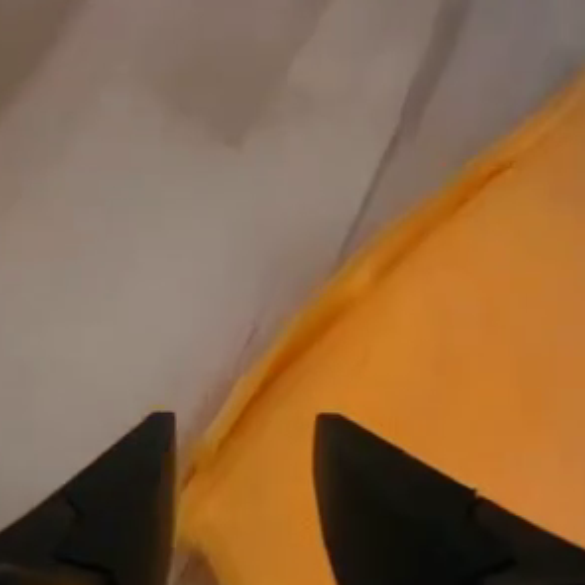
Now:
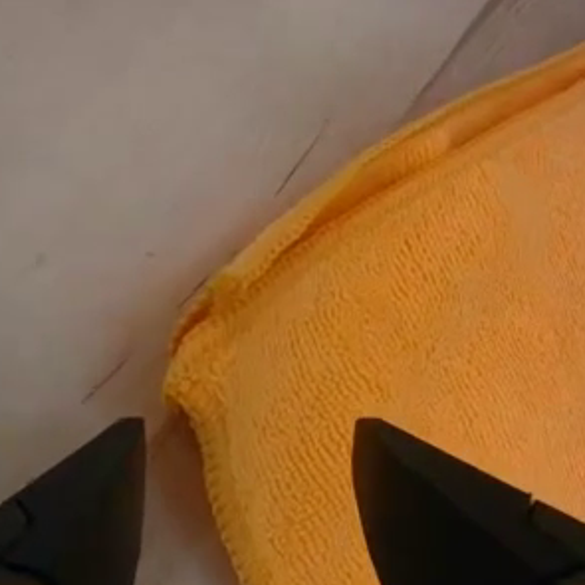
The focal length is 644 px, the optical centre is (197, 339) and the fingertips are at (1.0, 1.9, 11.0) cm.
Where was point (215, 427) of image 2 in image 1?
[220, 554]
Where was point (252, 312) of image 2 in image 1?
[231, 461]
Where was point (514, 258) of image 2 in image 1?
[460, 346]
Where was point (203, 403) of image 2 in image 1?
[206, 538]
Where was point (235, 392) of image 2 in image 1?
[235, 524]
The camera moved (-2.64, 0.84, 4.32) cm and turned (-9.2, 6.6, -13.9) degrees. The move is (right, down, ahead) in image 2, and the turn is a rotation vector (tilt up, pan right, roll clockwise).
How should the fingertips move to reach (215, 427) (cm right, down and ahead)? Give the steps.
Match in image 1: (220, 554)
Lens distortion: small
With the camera's turn undone = (220, 554) rotated by (9.2, -6.6, 13.9) degrees = (108, 436)
Disparity in x = 108 - 215 = -107 px
Pixels from centre = 108 - 197 = -89 px
Depth = (focal length · move right - pixels from centre · move ahead) / disparity = (644 · (-2.64) - (-89) · 4.32) / (-107) = (-1700.16 - (-384.48)) / (-107) = -1315.68 / (-107) = 12.3 cm
Right of the camera = (x - centre x) · depth / focal length = (215 - 197) · 12.3 / 644 = 0.3 cm
Down from the camera = (y - centre y) · depth / focal length = (427 - 339) · 12.3 / 644 = 1.7 cm
From the fingertips = (right, down, depth) - fingertips = (0.3, 1.7, 12.3) - (1.0, 1.9, 11.0) = (-0.7, -0.2, 1.3) cm
Is that point where the fingertips would close? maybe
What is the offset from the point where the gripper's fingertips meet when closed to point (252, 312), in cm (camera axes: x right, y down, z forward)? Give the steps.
Match in image 1: (231, 461)
Lens distortion: small
With the camera's turn undone = (231, 461) rotated by (9.2, -6.6, 13.9) degrees = (140, 353)
Disparity in x = 140 - 252 = -112 px
Pixels from centre = 140 - 197 = -57 px
Depth = (focal length · move right - pixels from centre · move ahead) / disparity = (644 · (-2.64) - (-57) · 4.32) / (-112) = (-1700.16 - (-246.24)) / (-112) = -1453.92 / (-112) = 13.0 cm
Right of the camera = (x - centre x) · depth / focal length = (252 - 197) · 13.0 / 644 = 1.1 cm
Down from the camera = (y - centre y) · depth / focal length = (312 - 339) · 13.0 / 644 = -0.5 cm
From the fingertips = (right, down, depth) - fingertips = (1.1, -0.5, 13.0) - (1.0, 1.9, 11.0) = (0.1, -2.4, 2.0) cm
Is that point where the fingertips would close? no
